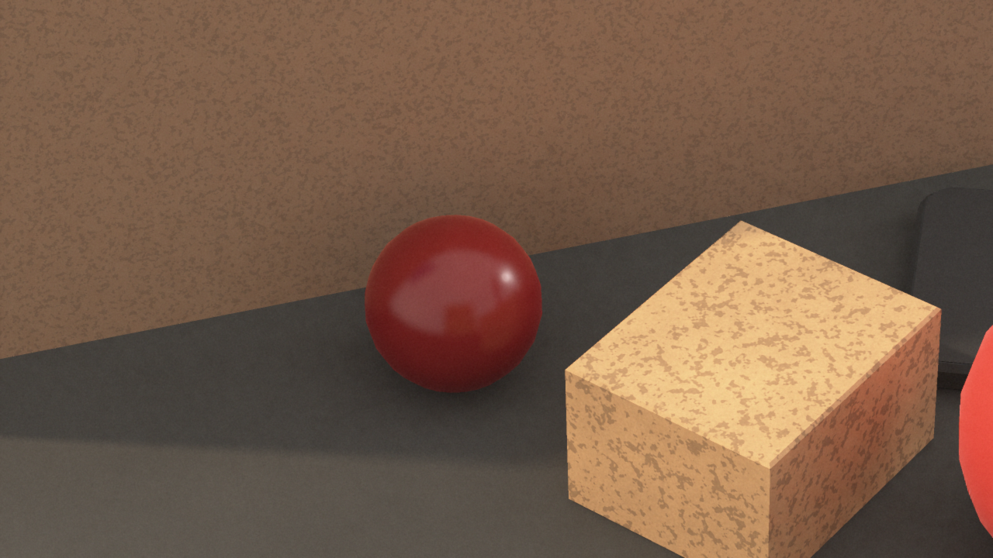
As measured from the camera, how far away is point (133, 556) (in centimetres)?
78.5

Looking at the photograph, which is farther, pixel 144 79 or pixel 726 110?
pixel 726 110

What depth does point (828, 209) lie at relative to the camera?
87.8cm

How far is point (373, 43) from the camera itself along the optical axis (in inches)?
32.10

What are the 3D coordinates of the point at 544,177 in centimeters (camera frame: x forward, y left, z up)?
(85.4, -1.2, 2.6)

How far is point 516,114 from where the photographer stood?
0.84 m

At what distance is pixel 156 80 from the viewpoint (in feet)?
2.64

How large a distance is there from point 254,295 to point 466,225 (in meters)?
0.07

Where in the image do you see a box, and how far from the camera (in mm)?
[752, 401], 758 mm

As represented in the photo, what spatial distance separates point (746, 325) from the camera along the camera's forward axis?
779 mm

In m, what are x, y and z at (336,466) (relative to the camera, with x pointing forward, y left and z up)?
(0.807, 0.038, -0.045)

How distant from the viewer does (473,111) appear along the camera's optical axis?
32.90 inches

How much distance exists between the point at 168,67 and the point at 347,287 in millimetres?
86

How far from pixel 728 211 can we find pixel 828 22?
0.194 ft

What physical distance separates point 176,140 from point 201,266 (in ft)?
0.13

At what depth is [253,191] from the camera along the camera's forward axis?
0.83 m

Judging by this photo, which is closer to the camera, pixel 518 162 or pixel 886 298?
pixel 886 298
